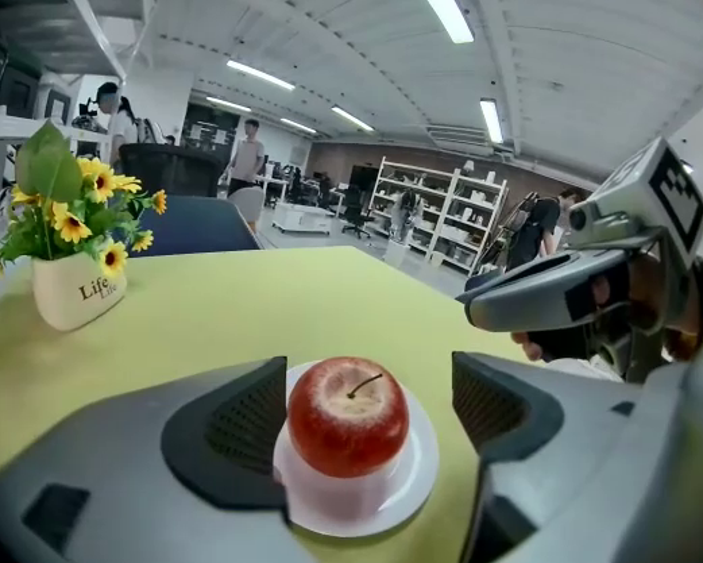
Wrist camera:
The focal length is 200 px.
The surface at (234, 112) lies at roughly 4.52 meters from the camera.
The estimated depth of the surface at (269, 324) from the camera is 0.26 meters.
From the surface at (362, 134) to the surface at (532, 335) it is 6.31 meters.
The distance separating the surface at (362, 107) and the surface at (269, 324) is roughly 5.22 meters.
